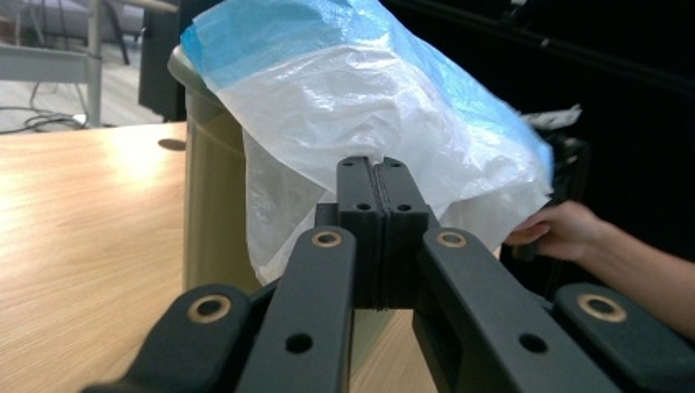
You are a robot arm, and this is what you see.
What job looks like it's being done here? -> Handling a bin liner at a bin
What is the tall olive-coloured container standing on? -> A wooden surface
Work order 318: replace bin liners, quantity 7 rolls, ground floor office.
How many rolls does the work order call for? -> The work order calls for 7 rolls.
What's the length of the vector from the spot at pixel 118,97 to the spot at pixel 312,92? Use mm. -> 2833
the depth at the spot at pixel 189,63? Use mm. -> 166
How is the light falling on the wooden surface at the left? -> A bright patch of glare shows near its far edge, while the right side of the scene is very dark.
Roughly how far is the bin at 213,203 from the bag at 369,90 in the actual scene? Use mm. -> 104
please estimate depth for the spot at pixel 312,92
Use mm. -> 140
